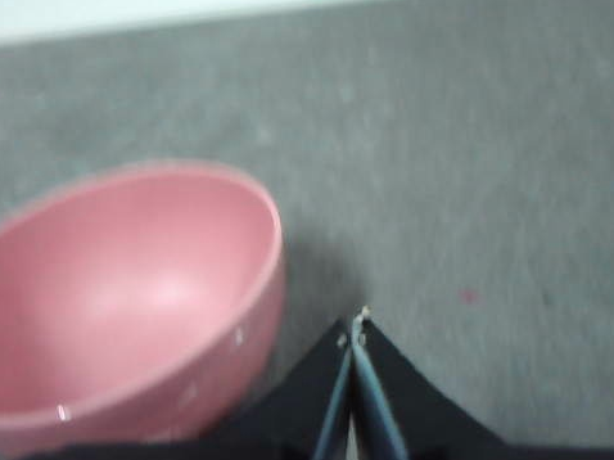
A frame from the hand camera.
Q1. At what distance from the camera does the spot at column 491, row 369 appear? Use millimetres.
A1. approx. 253 millimetres

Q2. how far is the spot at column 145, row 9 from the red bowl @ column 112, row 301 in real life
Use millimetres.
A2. approx. 585 millimetres

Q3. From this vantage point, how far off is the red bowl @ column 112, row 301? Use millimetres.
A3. approx. 288 millimetres

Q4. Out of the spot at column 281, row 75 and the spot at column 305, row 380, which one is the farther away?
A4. the spot at column 281, row 75

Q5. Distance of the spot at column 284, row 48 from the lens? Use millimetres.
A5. approx. 623 millimetres

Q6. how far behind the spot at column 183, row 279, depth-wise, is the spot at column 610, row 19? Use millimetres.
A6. approx. 239 millimetres

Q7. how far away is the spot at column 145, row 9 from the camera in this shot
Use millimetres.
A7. approx. 765 millimetres

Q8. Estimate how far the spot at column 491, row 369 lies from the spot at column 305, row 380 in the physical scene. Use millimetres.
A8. approx. 179 millimetres

